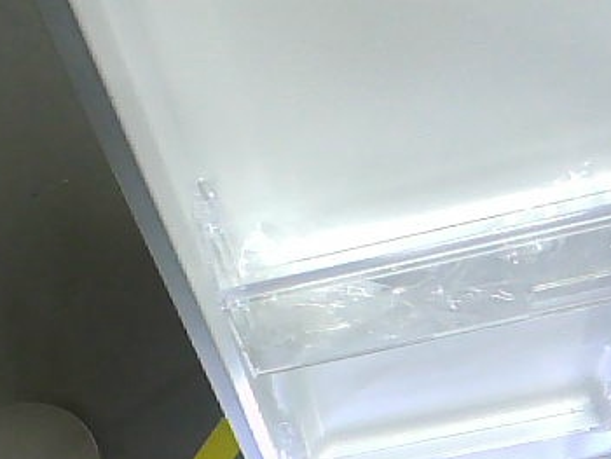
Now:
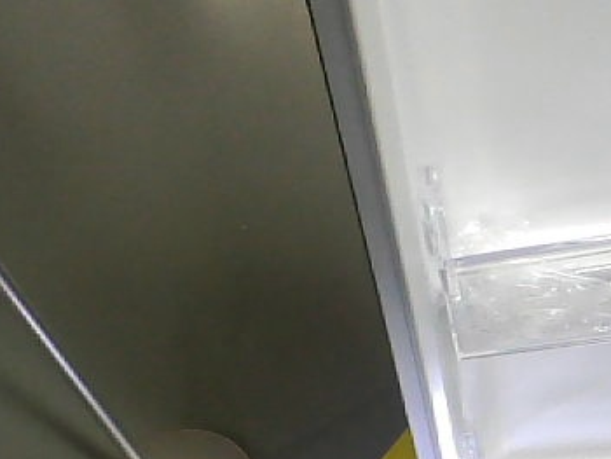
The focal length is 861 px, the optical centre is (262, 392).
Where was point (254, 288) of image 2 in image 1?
[79, 246]
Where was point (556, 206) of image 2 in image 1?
[339, 210]
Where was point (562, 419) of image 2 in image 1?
[374, 397]
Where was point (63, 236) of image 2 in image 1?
out of view
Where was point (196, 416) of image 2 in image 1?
[29, 387]
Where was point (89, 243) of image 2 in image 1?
out of view
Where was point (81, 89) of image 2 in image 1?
out of view
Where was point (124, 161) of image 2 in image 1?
out of view
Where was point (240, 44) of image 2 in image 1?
out of view
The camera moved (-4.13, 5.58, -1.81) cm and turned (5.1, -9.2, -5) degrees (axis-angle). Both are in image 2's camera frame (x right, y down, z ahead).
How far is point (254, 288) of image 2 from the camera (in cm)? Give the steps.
Same point in image 1: (79, 246)
Lens distortion: small
Without the rotation = (79, 246) rotated by (-5.1, 9.2, 5) degrees = (231, 317)
Parallax in y = 317 - 288 = 29 px
Pixels from centre = 317 - 392 = -75 px
Depth = (focal length * move down - pixels from centre * move ahead) / parallax = (861 * 5.58 - (-75) * (-1.81)) / 29 = (4804.38 - 135.75) / 29 = 4668.63 / 29 = 161.0 cm
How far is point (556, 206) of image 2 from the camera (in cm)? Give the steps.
Same point in image 1: (339, 210)
Lens distortion: small
Without the rotation = (339, 210) rotated by (-5.1, 9.2, 5) degrees = (492, 298)
Parallax in y = 298 - 206 = 92 px
Pixels from centre = 298 - 392 = -94 px
Depth = (focal length * move down - pixels from centre * move ahead) / parallax = (861 * 5.58 - (-94) * (-1.81)) / 92 = (4804.38 - 170.14) / 92 = 4634.24 / 92 = 50.4 cm
